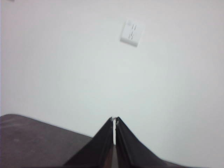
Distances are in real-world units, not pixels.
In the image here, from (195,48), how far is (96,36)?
46.1cm

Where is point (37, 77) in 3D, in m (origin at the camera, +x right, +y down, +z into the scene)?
(-0.349, -0.030, 0.724)

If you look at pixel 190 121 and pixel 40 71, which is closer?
pixel 40 71

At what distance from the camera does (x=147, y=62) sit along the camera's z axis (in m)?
0.740

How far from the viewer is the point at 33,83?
72.5cm

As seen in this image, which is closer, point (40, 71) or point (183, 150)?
point (40, 71)

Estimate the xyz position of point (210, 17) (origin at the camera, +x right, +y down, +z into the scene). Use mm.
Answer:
(442, -309, 731)

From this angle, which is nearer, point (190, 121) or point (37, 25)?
point (37, 25)

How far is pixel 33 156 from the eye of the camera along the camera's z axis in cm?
47.0

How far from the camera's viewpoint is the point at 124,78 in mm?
743

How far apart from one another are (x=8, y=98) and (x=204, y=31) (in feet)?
3.109

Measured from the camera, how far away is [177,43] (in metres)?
0.736

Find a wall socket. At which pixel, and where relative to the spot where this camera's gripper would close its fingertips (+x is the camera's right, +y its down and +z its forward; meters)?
(132, 32), offset (0.081, -0.263, 0.594)

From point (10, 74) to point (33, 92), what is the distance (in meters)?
0.126

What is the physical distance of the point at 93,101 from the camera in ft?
2.441

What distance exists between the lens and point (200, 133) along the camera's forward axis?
0.775 metres

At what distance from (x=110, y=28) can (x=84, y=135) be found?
1.675 ft

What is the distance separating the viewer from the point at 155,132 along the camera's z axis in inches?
30.21
